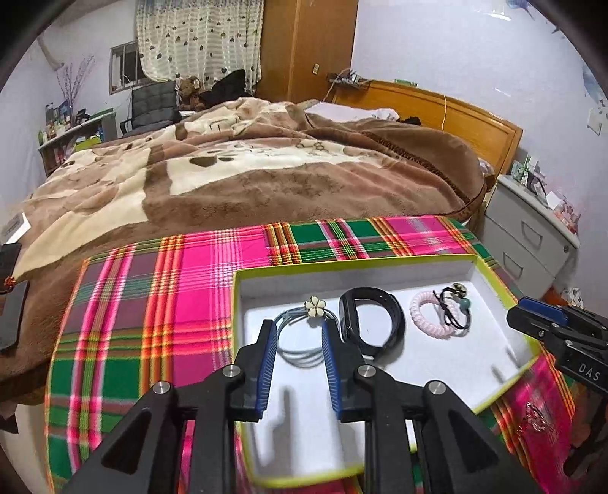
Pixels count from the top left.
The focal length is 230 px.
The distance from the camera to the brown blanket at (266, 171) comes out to 52.8 centimeters.
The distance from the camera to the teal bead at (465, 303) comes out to 20.0 centimeters.
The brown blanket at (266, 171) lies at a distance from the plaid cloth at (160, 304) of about 43.6 centimeters.
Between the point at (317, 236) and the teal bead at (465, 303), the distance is 18.7 centimeters.
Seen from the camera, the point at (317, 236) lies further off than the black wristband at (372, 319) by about 8.0 centimeters.
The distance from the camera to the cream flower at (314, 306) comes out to 18.2 centimeters.
